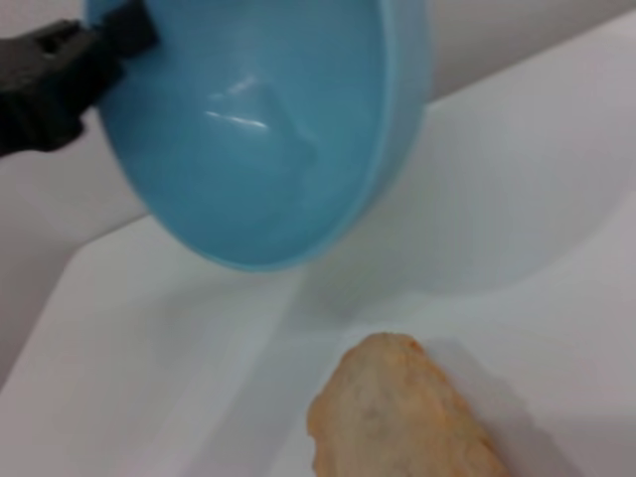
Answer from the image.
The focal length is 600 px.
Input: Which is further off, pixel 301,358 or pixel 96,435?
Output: Pixel 96,435
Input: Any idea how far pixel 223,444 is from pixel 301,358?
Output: Around 7.3 centimetres
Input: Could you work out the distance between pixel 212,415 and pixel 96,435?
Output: Around 13.3 centimetres
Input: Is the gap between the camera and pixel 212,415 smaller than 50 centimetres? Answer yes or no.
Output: Yes
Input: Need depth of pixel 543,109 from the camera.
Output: Around 35.6 centimetres
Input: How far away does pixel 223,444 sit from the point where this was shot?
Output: Around 38.1 centimetres
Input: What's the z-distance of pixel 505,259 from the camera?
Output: Around 31.9 centimetres
